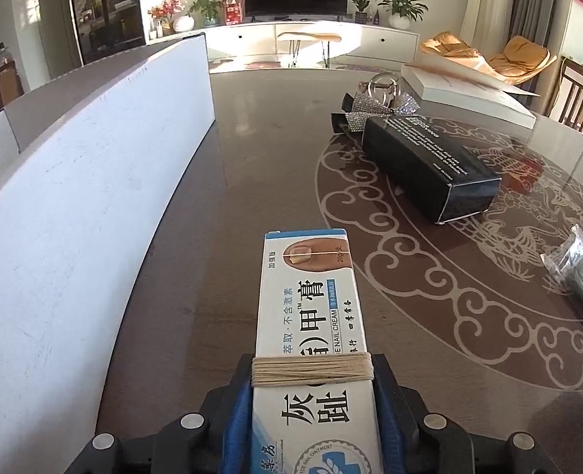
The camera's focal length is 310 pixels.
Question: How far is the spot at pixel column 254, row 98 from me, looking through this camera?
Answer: 362 millimetres.

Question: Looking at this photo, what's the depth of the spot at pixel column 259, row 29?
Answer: 2208 millimetres.

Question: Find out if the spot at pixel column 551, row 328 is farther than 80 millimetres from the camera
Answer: Yes.

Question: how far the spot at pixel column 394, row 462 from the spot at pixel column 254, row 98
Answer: 388 millimetres.

